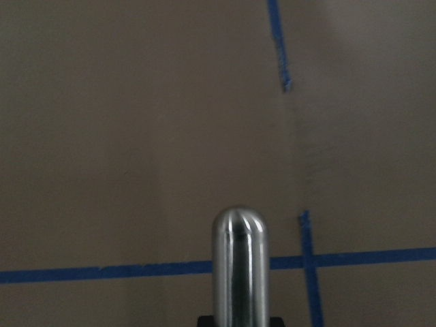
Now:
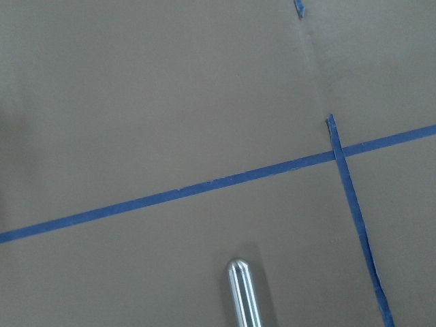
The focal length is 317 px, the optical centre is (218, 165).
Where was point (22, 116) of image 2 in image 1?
out of view
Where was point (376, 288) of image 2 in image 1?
out of view
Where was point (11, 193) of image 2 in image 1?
out of view
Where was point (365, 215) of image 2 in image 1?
out of view
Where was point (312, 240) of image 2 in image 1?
out of view
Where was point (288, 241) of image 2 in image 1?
out of view
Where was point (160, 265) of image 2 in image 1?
out of view
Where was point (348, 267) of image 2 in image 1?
out of view
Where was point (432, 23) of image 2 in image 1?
out of view
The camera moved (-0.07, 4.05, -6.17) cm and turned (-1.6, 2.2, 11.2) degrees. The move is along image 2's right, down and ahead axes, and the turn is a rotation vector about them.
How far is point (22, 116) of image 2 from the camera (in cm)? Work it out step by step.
Same point in image 1: out of view, so can't triangulate
Depth ≈ 31.3 cm
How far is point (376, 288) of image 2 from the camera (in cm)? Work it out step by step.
Same point in image 1: out of view, so can't triangulate
Depth ≈ 29.5 cm
